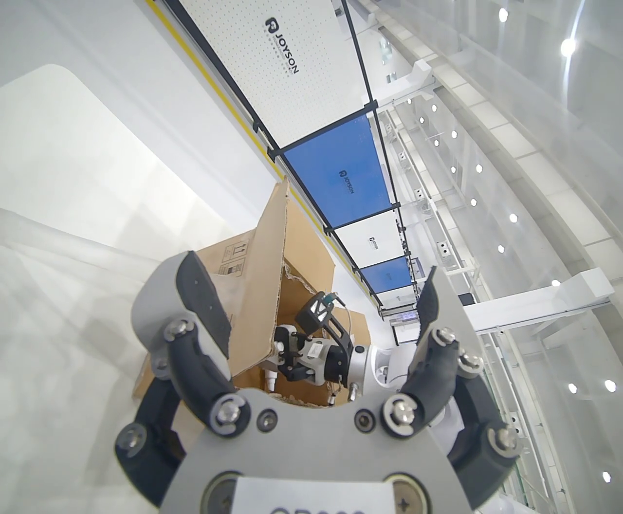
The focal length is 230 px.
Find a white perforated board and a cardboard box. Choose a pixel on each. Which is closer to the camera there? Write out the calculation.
White perforated board: pixel (302, 88), depth ≈ 184.0 cm
Cardboard box: pixel (290, 247), depth ≈ 47.1 cm
Compare the depths: 47.1 < 184.0
Closer to the camera: cardboard box
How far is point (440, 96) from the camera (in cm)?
562.8
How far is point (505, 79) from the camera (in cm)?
415.1
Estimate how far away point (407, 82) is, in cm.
519.7
